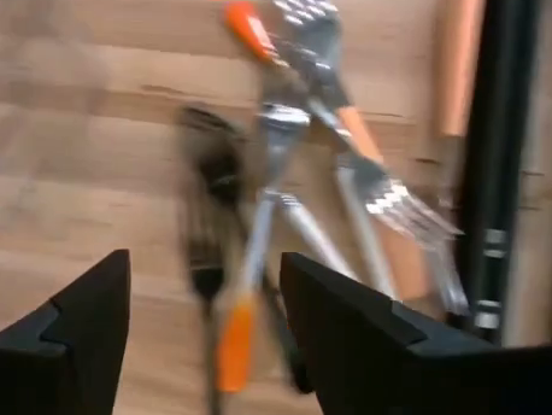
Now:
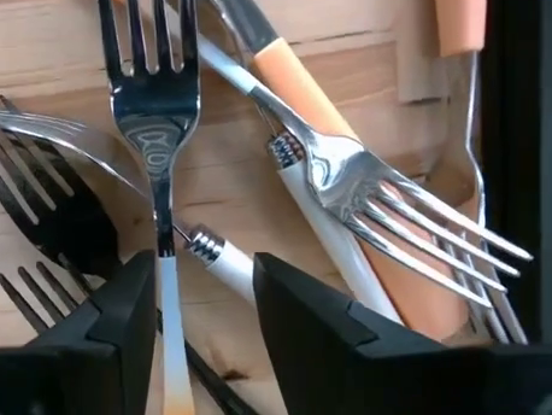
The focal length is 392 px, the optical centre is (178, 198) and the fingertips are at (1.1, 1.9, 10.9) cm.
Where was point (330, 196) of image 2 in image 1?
[364, 191]
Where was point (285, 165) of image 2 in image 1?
[342, 170]
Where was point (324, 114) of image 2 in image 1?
[370, 149]
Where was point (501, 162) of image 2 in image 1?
[462, 201]
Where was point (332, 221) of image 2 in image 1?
[361, 205]
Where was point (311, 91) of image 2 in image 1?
[365, 136]
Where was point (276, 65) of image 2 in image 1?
[350, 119]
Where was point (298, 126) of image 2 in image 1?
[355, 151]
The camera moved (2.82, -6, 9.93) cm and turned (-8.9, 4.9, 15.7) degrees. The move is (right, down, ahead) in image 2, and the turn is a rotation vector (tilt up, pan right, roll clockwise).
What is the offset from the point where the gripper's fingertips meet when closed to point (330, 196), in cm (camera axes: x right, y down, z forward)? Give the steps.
In image 1: (364, 191)
Lens distortion: small
Corrected for the turn = (364, 191) rotated by (8.9, -4.9, -15.7) degrees = (312, 86)
Parallax in y = 86 - 196 = -110 px
Pixels from centre = 86 - 198 = -112 px
Depth = (focal length × move down - pixels from centre × move ahead) / parallax = (392 × (-6) - (-112) × 9.93) / (-110) = (-2352 - (-1112.16)) / (-110) = -1239.84 / (-110) = 11.3 cm
Right of the camera = (x - centre x) × depth / focal length = (330 - 178) × 11.3 / 392 = 4.4 cm
Down from the camera = (y - centre y) × depth / focal length = (196 - 198) × 11.3 / 392 = -0.1 cm
From the fingertips = (right, down, depth) - fingertips = (4.4, -0.1, 11.3) - (1.1, 1.9, 10.9) = (3.3, -2.0, 0.4) cm
Between the fingers? maybe
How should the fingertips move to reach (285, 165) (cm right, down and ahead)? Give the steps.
In image 1: (342, 170)
Lens distortion: small
Corrected for the turn = (342, 170) rotated by (8.9, -4.9, -15.7) degrees = (287, 71)
Parallax in y = 71 - 165 = -94 px
Pixels from centre = 71 - 198 = -127 px
Depth = (focal length × move down - pixels from centre × move ahead) / parallax = (392 × (-6) - (-127) × 9.93) / (-94) = (-2352 - (-1261.11)) / (-94) = -1090.89 / (-94) = 11.6 cm
Right of the camera = (x - centre x) × depth / focal length = (285 - 178) × 11.6 / 392 = 3.2 cm
Down from the camera = (y - centre y) × depth / focal length = (165 - 198) × 11.6 / 392 = -1.0 cm
From the fingertips = (right, down, depth) - fingertips = (3.2, -1.0, 11.6) - (1.1, 1.9, 10.9) = (2.1, -2.9, 0.7) cm
Between the fingers? no
